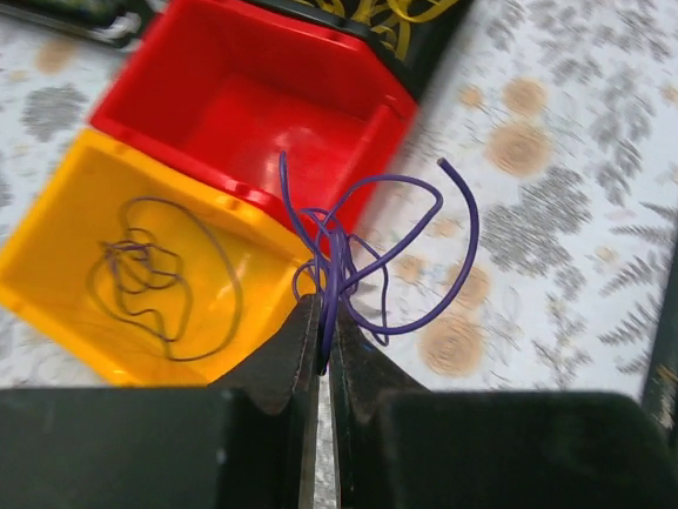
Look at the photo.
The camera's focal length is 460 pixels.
depth at pixel (277, 267)	32.5cm
point-to-point distance pixel (277, 267)–pixel (387, 312)	8.2cm
estimated depth of pixel (495, 246)	31.2cm
more distant of pixel (58, 8) / pixel (301, 337)	pixel (58, 8)
closer one (pixel (291, 357), pixel (387, 312))	pixel (291, 357)
